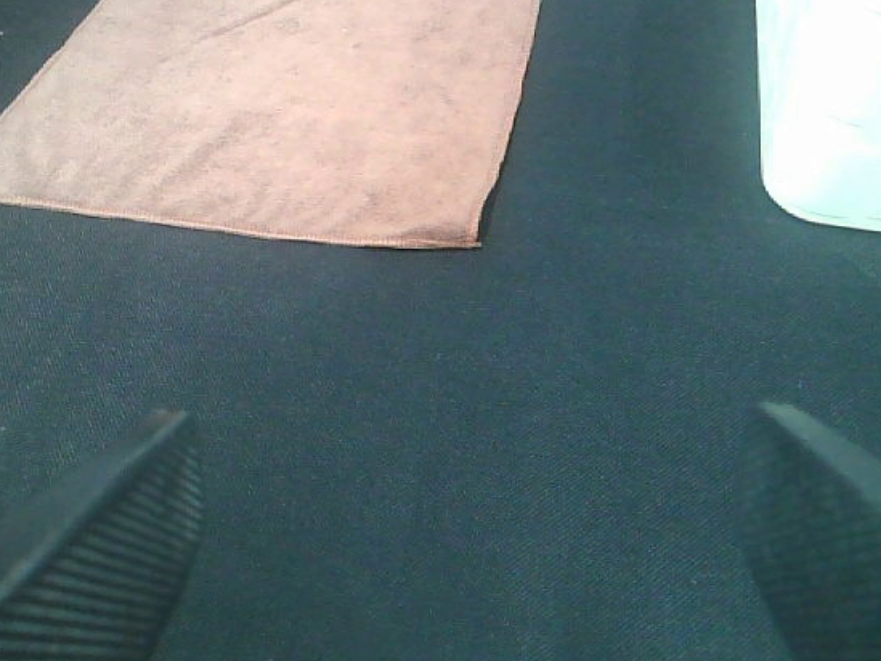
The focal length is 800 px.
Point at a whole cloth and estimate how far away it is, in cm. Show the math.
Pixel: (273, 77)
Edge pixels: (46, 63), (519, 103)
Apparent size = √((519 − 46)² + (103 − 63)²) = 475 px
Real size ≈ 33.5 cm
Depth = focal length × real size / apparent size = 800 × 33.5 / 475 = 56.4 cm
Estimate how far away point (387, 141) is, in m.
0.521
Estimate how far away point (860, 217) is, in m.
0.457
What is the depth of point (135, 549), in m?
0.098
